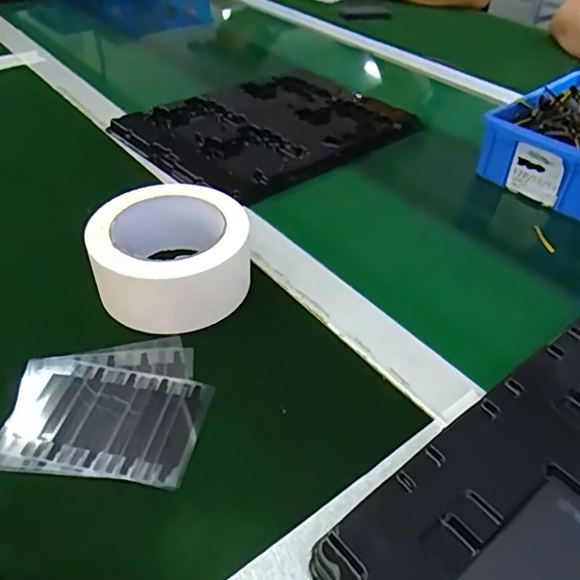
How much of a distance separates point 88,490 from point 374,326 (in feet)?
0.69

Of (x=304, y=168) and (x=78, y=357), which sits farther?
(x=304, y=168)

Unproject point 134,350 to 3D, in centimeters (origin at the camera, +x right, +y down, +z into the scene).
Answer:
(-10.7, 4.2, 36.2)

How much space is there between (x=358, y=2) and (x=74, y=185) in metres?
0.70

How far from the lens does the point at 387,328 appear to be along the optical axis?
375 mm

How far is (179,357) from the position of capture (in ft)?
1.17

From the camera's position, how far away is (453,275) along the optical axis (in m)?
0.56

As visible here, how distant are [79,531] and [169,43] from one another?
1413mm

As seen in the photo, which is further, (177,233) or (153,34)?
(153,34)

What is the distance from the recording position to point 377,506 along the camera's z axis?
0.859 feet

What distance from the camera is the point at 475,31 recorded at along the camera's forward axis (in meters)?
1.04

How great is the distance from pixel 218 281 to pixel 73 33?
110.2cm

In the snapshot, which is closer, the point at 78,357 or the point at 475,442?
the point at 475,442

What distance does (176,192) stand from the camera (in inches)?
16.18

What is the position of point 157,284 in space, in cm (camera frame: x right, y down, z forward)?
(-8.6, -0.3, 34.4)

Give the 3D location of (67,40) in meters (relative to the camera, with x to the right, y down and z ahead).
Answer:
(-0.522, -0.586, 1.236)

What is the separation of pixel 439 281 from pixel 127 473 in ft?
1.27

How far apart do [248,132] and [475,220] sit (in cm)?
27.1

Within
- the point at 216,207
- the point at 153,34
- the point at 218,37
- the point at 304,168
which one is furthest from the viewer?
the point at 218,37

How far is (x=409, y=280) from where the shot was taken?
0.57 meters

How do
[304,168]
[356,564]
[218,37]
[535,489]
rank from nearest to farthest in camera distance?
1. [356,564]
2. [535,489]
3. [304,168]
4. [218,37]

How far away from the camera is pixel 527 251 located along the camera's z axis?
532mm

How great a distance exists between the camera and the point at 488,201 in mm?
561
